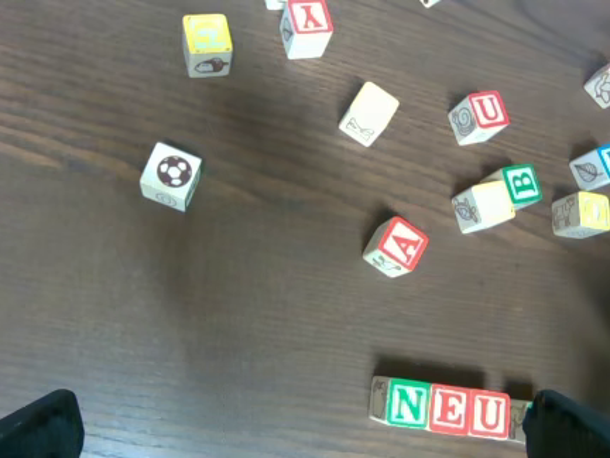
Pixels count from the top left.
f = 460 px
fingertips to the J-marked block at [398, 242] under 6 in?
nope
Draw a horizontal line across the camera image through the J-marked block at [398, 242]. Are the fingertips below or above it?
The fingertips appear below the J-marked block at [398, 242] in the camera image.
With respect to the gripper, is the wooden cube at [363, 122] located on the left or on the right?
My answer: right.
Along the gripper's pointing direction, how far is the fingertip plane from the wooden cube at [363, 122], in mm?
I'd say 277 mm.
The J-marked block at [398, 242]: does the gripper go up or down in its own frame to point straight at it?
The gripper should go down.
